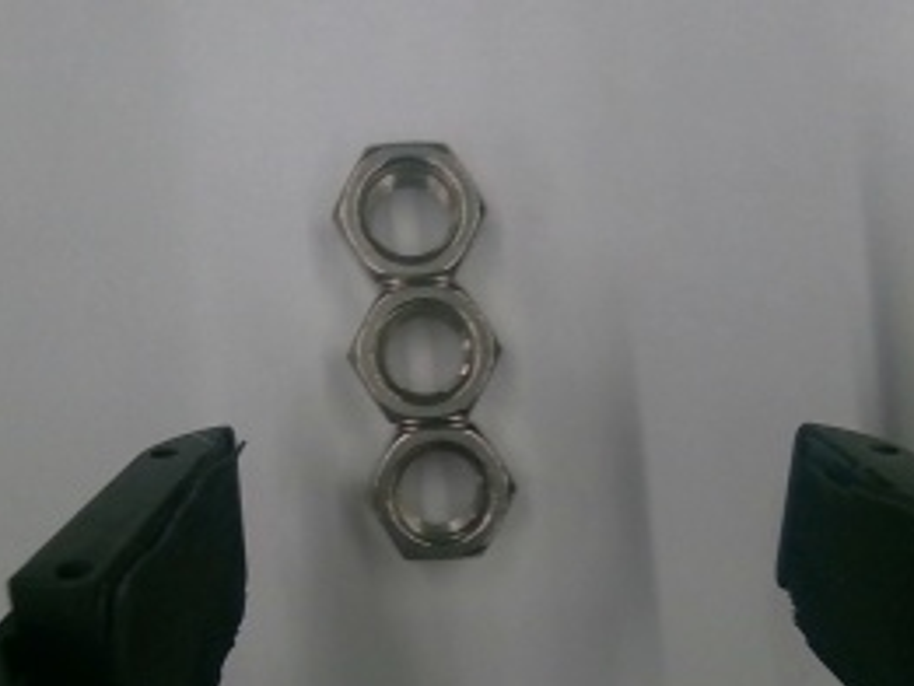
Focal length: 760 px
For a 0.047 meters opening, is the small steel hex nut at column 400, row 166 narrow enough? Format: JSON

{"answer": true}

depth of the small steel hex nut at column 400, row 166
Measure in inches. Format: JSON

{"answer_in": 4.6}

